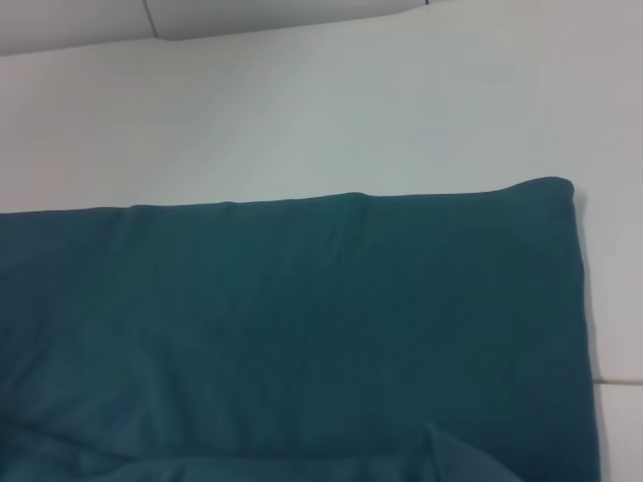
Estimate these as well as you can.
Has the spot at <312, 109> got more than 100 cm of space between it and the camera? No.
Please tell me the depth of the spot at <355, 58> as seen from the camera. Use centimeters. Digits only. 69
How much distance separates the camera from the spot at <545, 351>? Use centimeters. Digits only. 33
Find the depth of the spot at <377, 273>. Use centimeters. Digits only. 40
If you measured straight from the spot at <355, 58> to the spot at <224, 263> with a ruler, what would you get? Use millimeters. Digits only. 352
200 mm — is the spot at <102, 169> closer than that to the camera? No.
